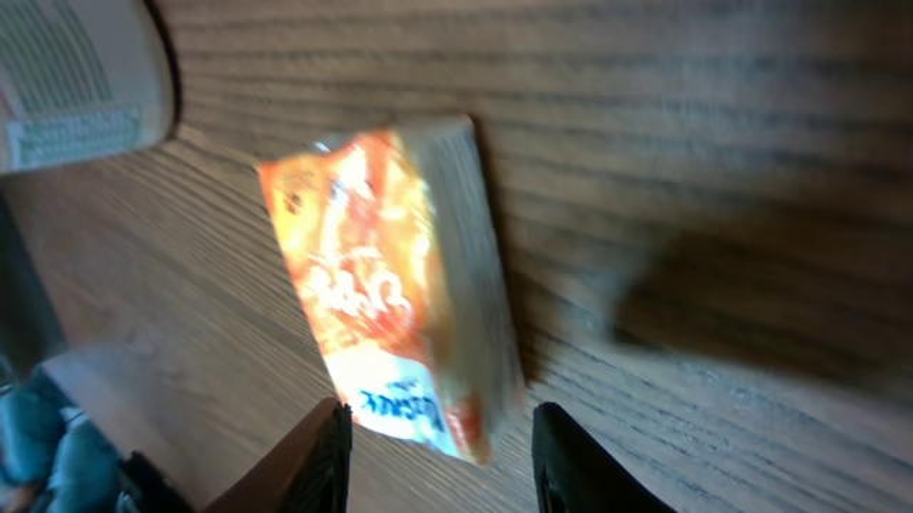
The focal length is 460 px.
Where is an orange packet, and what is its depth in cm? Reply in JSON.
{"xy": [378, 205], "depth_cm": 9.1}
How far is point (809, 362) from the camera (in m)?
0.082
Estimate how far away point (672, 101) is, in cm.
7.9
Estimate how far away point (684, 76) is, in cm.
7.7
